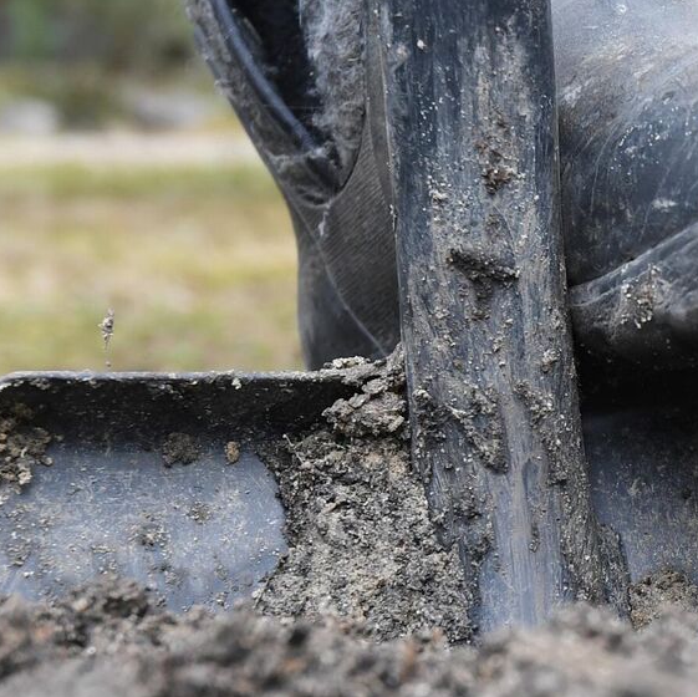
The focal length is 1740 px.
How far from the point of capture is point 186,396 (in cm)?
116

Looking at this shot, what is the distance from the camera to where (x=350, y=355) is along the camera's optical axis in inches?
56.6

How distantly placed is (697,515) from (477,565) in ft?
0.51

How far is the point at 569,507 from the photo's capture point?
1087 mm

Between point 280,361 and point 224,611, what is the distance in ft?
5.16

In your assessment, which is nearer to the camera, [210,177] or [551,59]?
[551,59]

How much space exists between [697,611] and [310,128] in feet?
1.79

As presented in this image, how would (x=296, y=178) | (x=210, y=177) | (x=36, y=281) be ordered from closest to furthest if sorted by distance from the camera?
1. (x=296, y=178)
2. (x=36, y=281)
3. (x=210, y=177)

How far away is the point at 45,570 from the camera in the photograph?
1.09 m

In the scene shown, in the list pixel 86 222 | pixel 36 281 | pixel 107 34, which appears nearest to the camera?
pixel 36 281

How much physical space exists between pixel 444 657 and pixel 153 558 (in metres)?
0.28

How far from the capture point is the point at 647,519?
3.67 feet

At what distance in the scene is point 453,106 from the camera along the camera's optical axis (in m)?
1.11

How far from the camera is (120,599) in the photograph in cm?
101

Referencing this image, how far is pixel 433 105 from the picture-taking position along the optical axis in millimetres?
1110

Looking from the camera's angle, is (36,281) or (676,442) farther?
(36,281)

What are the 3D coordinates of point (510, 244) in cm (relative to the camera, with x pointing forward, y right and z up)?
(110, 10, 7)

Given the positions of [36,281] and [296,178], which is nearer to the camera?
[296,178]

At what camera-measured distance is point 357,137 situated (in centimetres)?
132

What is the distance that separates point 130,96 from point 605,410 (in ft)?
33.9

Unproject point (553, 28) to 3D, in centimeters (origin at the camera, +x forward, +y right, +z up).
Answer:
(122, 14, 23)

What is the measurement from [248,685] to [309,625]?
0.09 meters

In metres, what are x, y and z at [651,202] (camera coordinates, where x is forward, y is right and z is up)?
(1.08, 0.19, 0.09)
